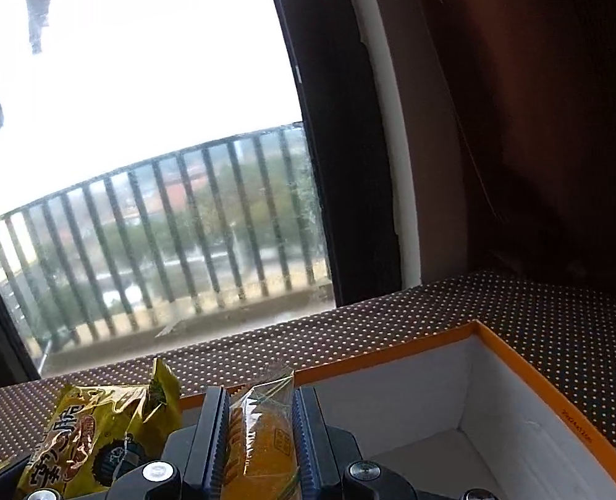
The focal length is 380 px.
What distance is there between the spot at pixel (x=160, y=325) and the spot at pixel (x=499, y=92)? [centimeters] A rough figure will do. 71 cm.
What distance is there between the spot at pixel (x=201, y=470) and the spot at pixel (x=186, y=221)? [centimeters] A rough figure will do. 64 cm.
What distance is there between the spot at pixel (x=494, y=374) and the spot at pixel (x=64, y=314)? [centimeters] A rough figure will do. 75 cm.
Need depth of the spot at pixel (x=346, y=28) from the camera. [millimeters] 549 mm.
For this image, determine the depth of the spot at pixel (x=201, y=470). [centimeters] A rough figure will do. 7 cm.
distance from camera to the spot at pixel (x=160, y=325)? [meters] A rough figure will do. 0.71 m.
